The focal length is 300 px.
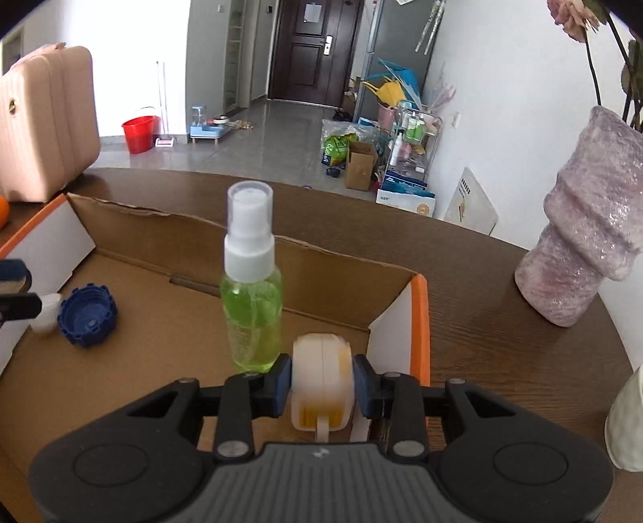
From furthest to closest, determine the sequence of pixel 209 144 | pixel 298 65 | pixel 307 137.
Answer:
pixel 298 65 > pixel 307 137 > pixel 209 144

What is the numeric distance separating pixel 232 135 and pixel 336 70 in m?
2.112

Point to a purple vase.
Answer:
[586, 258]

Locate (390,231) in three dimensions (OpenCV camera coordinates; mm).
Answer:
(78, -68, 338)

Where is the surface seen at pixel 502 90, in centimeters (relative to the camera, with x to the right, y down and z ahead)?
(68.8, -76.4, 79.3)

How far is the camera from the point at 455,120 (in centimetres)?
127.9

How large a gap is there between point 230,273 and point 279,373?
5.1 centimetres

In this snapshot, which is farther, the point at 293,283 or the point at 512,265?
the point at 512,265

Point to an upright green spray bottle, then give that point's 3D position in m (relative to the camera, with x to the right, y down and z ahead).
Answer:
[252,298], at (-0.032, 0.004, 0.135)

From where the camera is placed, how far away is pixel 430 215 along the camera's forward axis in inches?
55.41

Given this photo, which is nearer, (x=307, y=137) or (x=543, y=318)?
(x=543, y=318)

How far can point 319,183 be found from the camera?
2.005m

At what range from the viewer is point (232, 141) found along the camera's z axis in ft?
7.962

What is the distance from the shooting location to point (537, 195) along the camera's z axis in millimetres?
620

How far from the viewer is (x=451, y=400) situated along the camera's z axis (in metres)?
0.077

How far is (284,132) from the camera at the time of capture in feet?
9.008

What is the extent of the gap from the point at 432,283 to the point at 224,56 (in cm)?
335.1

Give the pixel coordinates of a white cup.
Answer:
(626, 426)

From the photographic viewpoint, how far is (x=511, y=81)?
2.373 feet

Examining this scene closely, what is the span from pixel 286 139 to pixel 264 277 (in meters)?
2.864
